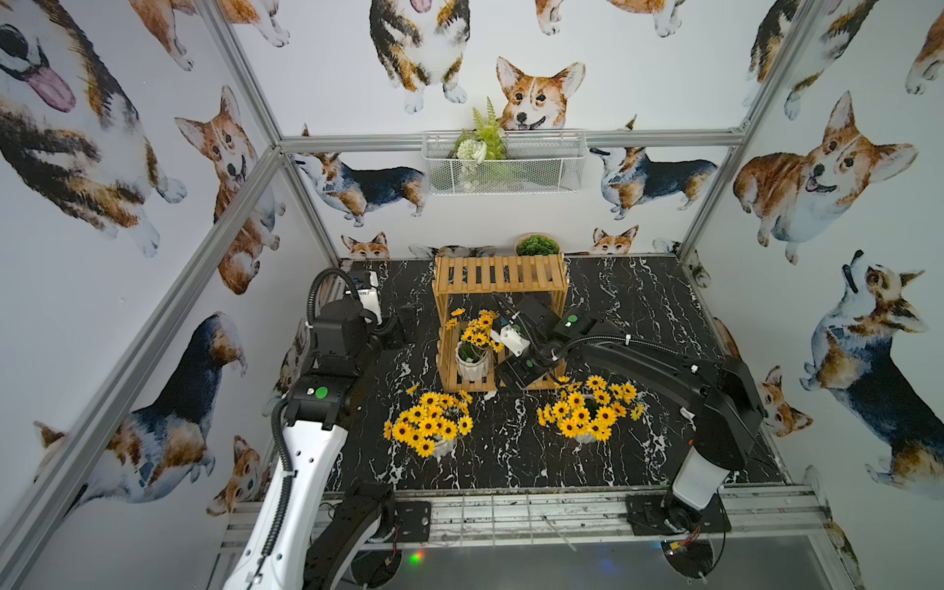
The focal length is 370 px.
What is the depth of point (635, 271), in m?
1.206
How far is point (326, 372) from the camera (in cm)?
52.1
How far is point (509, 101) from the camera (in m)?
0.892
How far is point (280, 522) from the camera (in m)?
0.396
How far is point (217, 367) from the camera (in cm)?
72.6
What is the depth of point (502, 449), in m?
0.847
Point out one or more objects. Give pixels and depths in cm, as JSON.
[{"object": "pink pot green plant", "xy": [531, 244], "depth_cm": 111.2}, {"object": "green fern white flower", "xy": [481, 143], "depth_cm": 83.1}]
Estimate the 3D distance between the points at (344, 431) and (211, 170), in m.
0.619
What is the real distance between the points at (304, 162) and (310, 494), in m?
0.872
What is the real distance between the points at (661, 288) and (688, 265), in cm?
20.0
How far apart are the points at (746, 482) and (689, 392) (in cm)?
53.4
